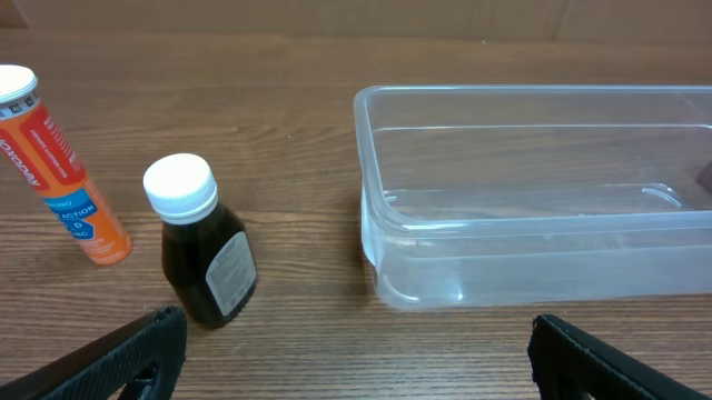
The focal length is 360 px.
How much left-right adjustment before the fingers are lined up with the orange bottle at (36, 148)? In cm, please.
Left by 16.5 centimeters.
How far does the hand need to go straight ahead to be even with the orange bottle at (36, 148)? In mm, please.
106 millimeters.
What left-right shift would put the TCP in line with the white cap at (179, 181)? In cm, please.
Left by 7.9 centimeters.
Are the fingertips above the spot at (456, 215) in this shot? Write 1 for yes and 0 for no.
0.
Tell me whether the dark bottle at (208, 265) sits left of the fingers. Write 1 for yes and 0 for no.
1
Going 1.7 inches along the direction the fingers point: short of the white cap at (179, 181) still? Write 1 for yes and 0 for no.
1
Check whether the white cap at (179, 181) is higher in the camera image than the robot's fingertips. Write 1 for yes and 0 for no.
1.
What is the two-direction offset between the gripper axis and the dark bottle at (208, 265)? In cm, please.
Left by 7.7 centimeters, down by 4.0 centimeters.
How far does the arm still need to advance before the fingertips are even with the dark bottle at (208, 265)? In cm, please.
8.3 centimeters.
